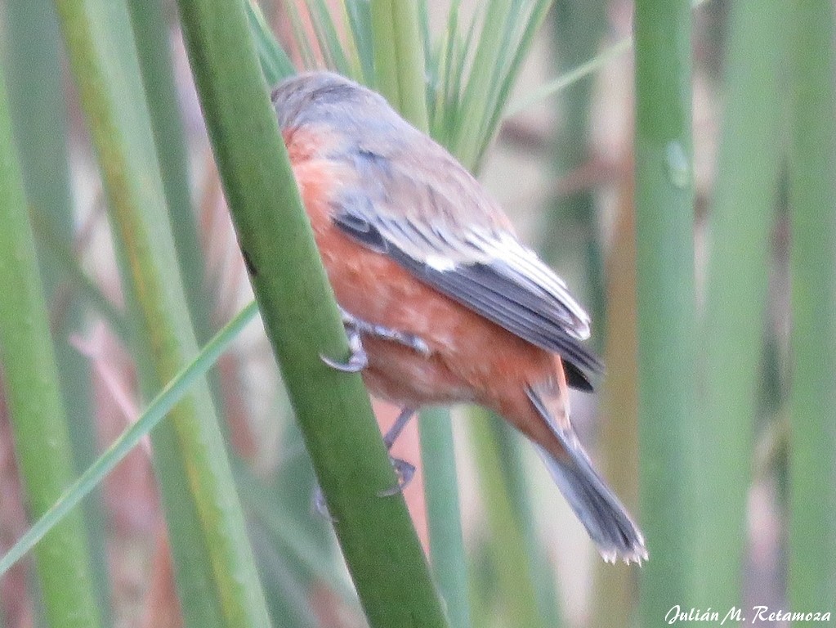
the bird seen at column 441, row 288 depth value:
272mm
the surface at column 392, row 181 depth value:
294mm
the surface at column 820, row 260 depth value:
239mm
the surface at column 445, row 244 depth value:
280mm
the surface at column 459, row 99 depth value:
255mm
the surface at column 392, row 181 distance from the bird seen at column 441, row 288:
30mm
